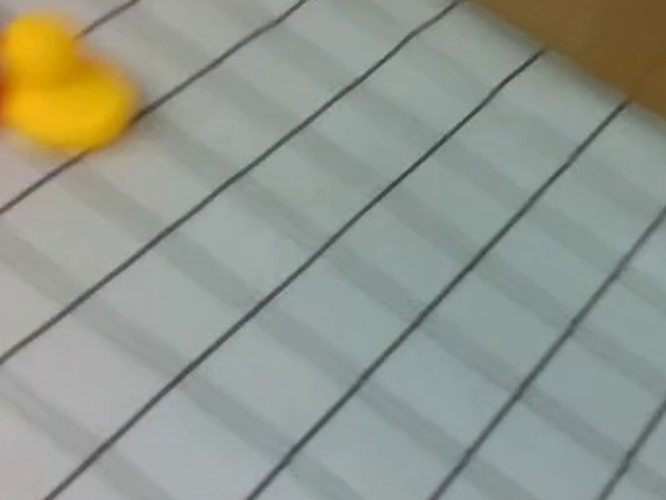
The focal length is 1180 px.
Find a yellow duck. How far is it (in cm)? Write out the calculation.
Pixel: (67, 102)
Edges: (16, 132), (86, 56)
Span in the image = sqrt((86 - 16)^2 + (132 - 56)^2) = 103 px
Actual span: about 3.8 cm
Depth = focal length * actual span / span in the image = 1180 * 3.8 / 103 = 43.5 cm
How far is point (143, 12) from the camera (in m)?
0.505
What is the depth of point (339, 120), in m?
0.497
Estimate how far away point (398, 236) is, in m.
0.467
